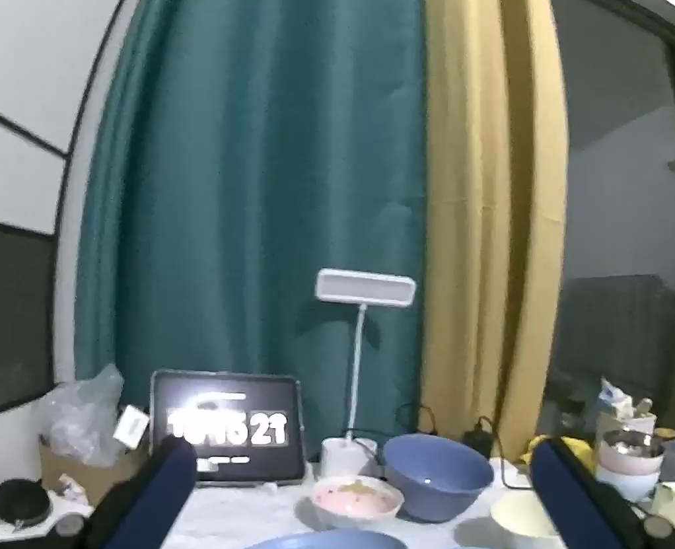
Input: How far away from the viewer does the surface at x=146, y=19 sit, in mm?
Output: 614 mm.
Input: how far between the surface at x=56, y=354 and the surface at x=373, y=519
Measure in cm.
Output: 56.8 cm.
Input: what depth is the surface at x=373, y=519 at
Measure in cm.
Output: 41.3 cm.
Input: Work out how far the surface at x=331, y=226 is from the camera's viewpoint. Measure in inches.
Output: 26.8 in.
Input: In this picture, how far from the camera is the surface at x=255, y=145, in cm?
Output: 70.9 cm.
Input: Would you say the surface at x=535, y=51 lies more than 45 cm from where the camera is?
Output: Yes.
